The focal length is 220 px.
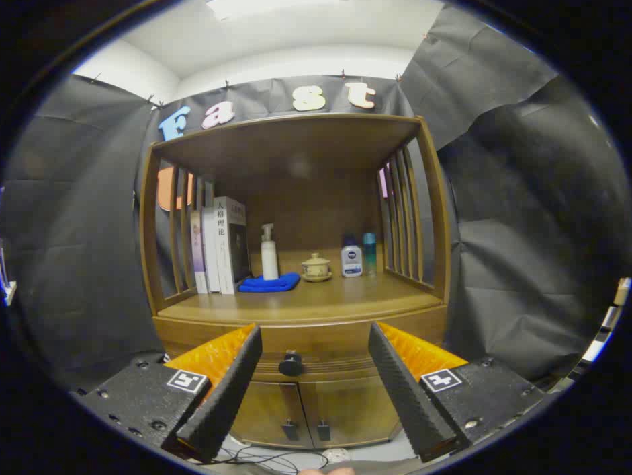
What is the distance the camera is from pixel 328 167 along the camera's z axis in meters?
0.61

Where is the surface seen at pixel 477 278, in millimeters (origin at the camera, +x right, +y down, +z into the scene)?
(687, 196, 716)

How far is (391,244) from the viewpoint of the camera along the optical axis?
0.62 metres

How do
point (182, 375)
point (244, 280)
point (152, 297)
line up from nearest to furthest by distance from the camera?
point (182, 375)
point (152, 297)
point (244, 280)

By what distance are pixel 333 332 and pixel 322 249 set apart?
38.0 cm

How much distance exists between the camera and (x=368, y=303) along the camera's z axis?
0.38 m

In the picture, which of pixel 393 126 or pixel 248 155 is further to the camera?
pixel 248 155

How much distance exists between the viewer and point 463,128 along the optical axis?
64.3cm

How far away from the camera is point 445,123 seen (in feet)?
2.40

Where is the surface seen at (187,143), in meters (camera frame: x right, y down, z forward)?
(-0.272, -0.227, 0.353)

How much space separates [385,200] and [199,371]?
0.65m

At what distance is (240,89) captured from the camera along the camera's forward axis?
40.21 inches

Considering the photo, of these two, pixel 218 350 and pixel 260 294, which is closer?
pixel 218 350

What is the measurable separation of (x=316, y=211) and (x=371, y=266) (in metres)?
0.25

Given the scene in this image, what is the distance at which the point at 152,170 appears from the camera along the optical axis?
33.0 cm

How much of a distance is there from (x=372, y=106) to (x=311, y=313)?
1.20 metres

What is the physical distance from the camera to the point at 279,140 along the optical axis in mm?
416

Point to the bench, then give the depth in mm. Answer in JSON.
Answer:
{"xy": [312, 305], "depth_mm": 394}
